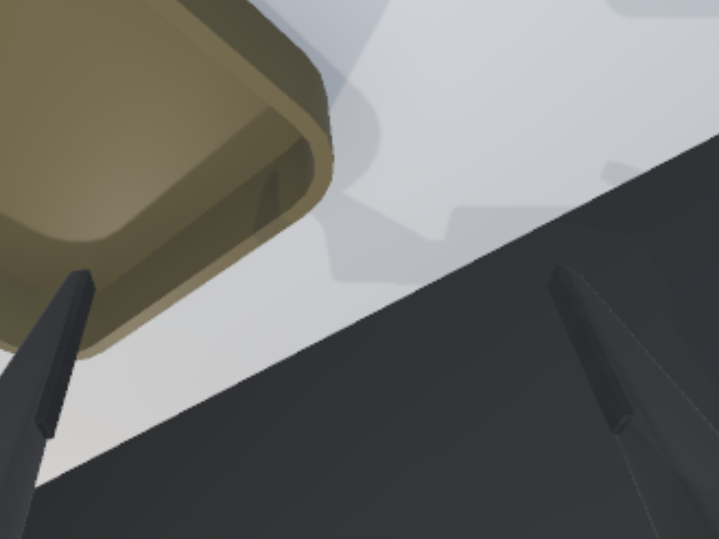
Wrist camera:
the spot at pixel x=125, y=9 depth value: 16 cm
the spot at pixel x=626, y=529 depth: 50 cm
camera-to-spot at pixel x=326, y=40 distance: 18 cm
the spot at pixel x=140, y=387 depth from viewpoint: 32 cm
the spot at pixel x=173, y=249 camera depth: 23 cm
